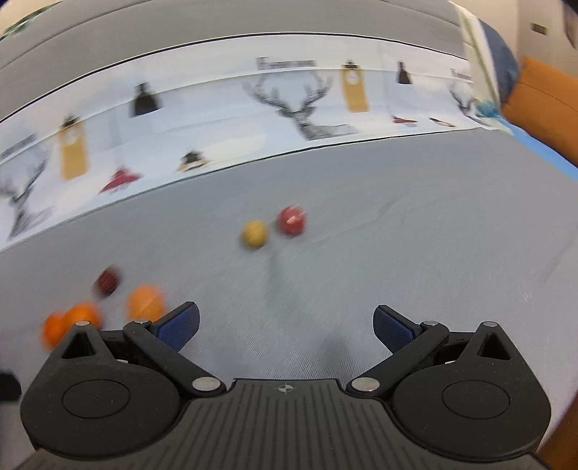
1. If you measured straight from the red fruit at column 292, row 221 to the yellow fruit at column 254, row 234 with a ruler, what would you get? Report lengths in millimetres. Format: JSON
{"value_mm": 41}
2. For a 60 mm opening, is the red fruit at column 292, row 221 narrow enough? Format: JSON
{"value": true}
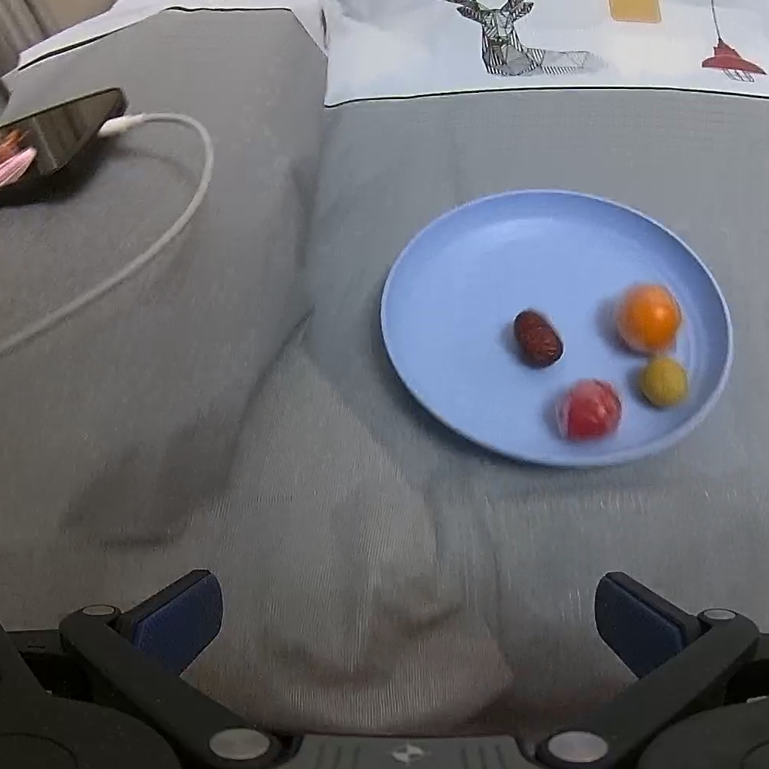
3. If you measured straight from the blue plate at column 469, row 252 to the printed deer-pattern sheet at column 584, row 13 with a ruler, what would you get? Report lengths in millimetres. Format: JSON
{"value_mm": 382}
